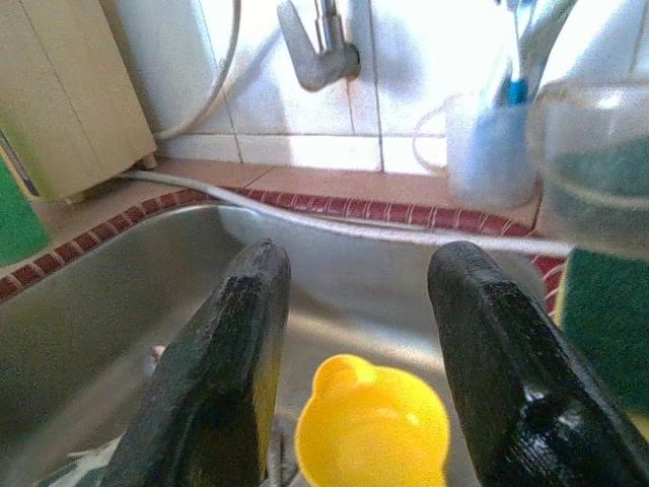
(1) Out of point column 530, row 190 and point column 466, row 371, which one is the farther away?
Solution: Point column 530, row 190
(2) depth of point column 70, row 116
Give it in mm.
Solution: 423mm
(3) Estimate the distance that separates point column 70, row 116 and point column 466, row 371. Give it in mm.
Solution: 476mm
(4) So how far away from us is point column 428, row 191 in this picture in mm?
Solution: 356mm
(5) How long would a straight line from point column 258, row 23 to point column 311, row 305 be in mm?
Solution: 286mm
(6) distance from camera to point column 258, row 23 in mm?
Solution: 394mm
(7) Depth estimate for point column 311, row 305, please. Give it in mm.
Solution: 430mm
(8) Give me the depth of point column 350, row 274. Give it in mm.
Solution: 377mm
